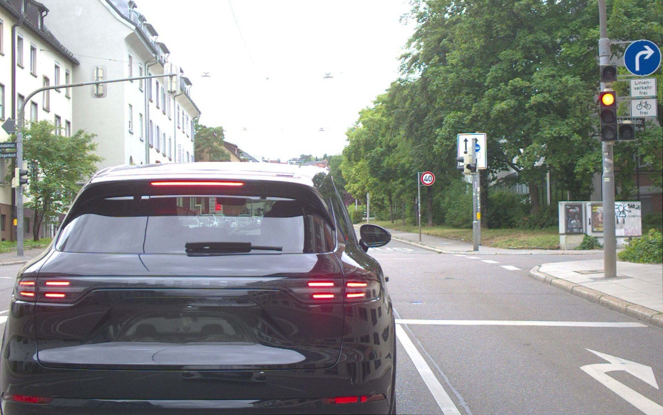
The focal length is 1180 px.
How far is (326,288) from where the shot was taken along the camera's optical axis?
214 inches

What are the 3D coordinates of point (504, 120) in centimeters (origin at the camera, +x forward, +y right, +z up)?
(4230, 626, 294)

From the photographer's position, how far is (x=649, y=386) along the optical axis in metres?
9.53

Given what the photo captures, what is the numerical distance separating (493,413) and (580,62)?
117ft

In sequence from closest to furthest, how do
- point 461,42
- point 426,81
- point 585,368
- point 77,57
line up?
1. point 585,368
2. point 461,42
3. point 426,81
4. point 77,57

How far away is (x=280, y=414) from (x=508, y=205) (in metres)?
56.3

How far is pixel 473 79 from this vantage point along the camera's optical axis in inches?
1751

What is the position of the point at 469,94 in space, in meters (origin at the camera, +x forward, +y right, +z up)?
(47.19, 5.59, 4.31)

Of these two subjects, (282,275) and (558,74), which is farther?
(558,74)

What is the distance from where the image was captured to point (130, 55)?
2700 inches

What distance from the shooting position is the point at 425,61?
53.1 meters

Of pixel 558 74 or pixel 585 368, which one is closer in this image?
pixel 585 368

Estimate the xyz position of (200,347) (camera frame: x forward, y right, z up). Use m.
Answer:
(5.32, -0.58, -0.64)

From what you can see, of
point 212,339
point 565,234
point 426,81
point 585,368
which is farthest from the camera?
point 426,81

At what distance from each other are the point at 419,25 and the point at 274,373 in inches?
1968

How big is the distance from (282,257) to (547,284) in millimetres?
15418

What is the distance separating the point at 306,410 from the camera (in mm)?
5375

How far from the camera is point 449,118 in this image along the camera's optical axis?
168ft

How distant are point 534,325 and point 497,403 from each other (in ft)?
18.2

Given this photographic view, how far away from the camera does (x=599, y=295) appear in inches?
676

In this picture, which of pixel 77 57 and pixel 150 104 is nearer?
pixel 77 57

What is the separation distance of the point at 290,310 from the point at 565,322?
31.3 ft

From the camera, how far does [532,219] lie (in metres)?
51.8
